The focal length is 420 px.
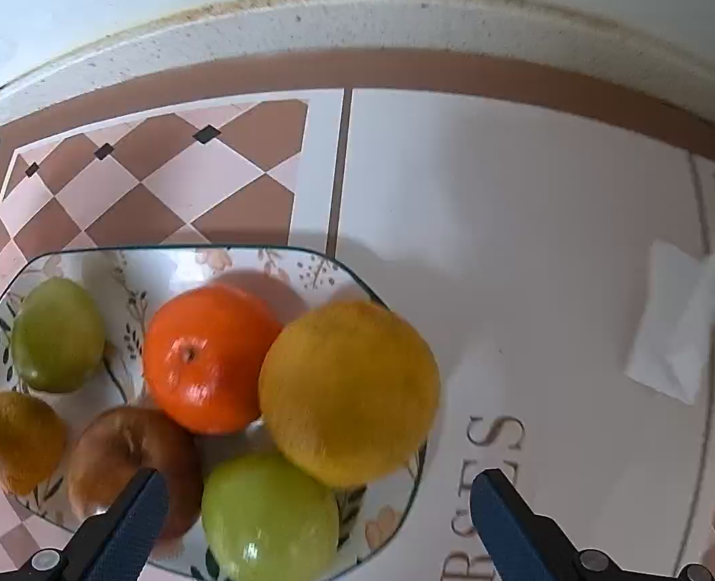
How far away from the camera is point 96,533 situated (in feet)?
0.22

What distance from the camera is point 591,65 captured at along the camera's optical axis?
8.06 inches

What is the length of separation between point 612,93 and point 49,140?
0.41 meters

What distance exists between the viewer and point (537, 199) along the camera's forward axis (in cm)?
20.1

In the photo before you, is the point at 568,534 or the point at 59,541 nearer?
the point at 568,534

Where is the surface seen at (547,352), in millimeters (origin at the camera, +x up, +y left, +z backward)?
(-26, -91, -184)

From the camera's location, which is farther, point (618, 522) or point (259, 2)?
point (259, 2)

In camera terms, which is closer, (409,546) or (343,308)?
(343,308)

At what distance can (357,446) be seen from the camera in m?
0.12

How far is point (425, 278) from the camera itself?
198 mm

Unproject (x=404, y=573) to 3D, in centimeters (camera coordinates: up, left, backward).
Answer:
(-13.4, -2.6, -16.7)

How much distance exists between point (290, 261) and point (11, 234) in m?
0.24

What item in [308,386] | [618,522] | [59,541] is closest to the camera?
[308,386]

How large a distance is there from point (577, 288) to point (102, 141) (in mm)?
309

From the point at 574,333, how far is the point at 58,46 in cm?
37.7

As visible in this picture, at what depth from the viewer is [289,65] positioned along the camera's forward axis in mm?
234

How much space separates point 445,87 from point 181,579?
31.8 cm

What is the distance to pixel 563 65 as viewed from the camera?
21.3cm

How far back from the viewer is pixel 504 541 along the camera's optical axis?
3.22 inches

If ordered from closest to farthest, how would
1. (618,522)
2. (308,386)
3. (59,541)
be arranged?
(308,386)
(618,522)
(59,541)

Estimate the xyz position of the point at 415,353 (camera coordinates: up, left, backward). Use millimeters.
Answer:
(-19, -18, -128)

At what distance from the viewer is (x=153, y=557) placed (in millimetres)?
154

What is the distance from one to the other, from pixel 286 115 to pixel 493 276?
0.14m
